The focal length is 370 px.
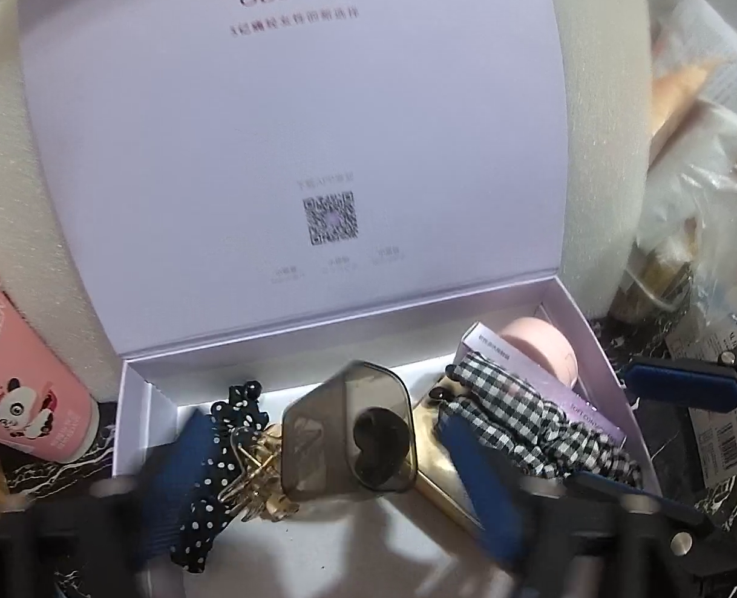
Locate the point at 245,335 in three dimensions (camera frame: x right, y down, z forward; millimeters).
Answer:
(-55, 16, 158)

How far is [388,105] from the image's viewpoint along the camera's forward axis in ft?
0.40

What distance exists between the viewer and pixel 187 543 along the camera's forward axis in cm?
12.3

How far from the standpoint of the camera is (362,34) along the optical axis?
0.355 ft

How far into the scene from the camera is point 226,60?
0.10m

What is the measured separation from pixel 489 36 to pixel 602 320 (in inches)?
8.00

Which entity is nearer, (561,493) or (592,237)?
(561,493)

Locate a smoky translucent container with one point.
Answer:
(347,433)

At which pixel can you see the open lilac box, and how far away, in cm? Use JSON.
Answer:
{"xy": [132, 430], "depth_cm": 13.8}

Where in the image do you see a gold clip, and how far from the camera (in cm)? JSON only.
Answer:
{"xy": [259, 485], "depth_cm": 14.7}

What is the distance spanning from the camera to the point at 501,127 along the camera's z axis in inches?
5.29

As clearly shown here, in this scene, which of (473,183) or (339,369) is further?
(339,369)

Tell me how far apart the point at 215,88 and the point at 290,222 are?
59 millimetres

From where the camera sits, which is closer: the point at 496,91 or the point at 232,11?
the point at 232,11

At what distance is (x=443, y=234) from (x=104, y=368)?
7.72 inches

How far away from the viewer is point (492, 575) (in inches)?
5.34

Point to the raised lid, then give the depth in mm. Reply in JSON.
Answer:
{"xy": [296, 146], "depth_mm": 124}

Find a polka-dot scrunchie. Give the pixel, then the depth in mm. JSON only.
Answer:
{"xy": [220, 467], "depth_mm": 151}

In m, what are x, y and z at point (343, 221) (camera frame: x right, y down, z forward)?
(-0.009, -0.030, 0.141)

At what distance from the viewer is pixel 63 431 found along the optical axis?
0.489 ft

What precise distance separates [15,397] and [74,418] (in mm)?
50

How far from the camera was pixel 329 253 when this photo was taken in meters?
0.15
